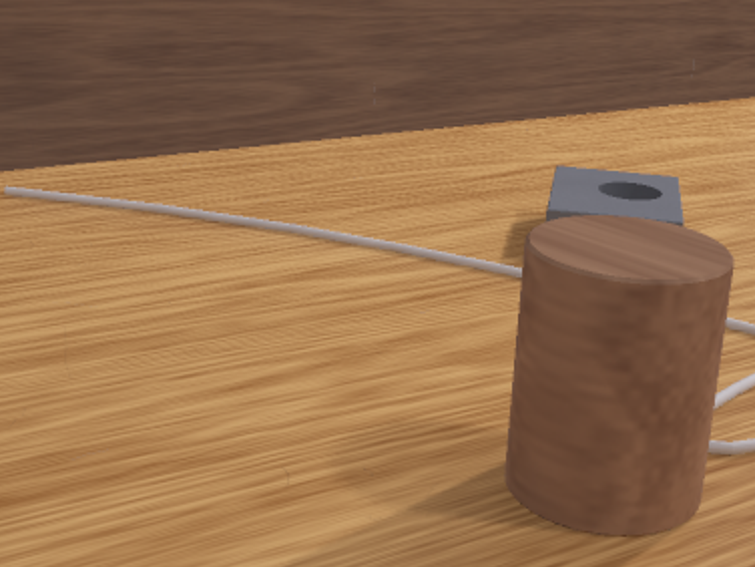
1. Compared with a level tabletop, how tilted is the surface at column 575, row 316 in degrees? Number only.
90
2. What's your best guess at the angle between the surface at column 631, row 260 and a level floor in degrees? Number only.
0
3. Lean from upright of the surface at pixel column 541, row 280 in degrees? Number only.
0
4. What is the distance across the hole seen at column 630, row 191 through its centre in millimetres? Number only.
24
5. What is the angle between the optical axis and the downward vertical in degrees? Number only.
70
